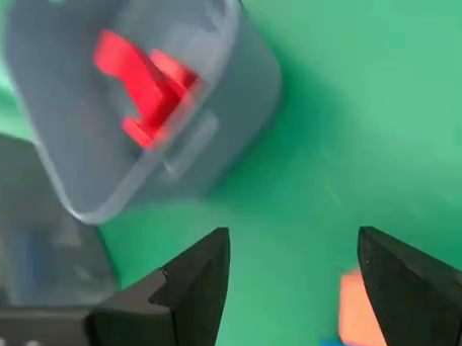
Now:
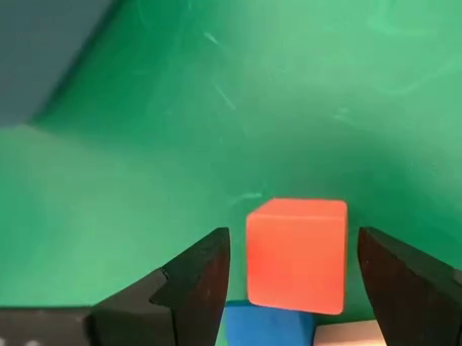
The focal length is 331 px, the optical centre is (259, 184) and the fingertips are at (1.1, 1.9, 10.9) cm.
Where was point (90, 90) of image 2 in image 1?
[242, 181]
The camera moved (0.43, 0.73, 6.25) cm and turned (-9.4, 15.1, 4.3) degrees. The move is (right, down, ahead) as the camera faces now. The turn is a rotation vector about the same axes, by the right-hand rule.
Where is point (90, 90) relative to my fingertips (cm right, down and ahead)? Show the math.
Same point in image 1: (242, 181)
Lens distortion: small
Corrected for the turn = (242, 181) rotated by (9.4, -15.1, -4.3) degrees = (148, 129)
Parallax in x = 148 - 90 = 58 px
Pixels from centre = 148 - 259 = -111 px
Depth = (focal length * move right - pixels from centre * move ahead) / parallax = (331 * 0.43 - (-111) * 6.25) / 58 = (142.33 - (-693.75)) / 58 = 836.08 / 58 = 14.4 cm
Right of the camera = (x - centre x) * depth / focal length = (90 - 259) * 14.4 / 331 = -7.4 cm
Down from the camera = (y - centre y) * depth / focal length = (90 - 184) * 14.4 / 331 = -4.1 cm
From the fingertips = (right, down, depth) - fingertips = (-7.4, -4.1, 14.4) - (1.1, 1.9, 10.9) = (-8.5, -6.0, 3.5) cm
Between the fingers? no
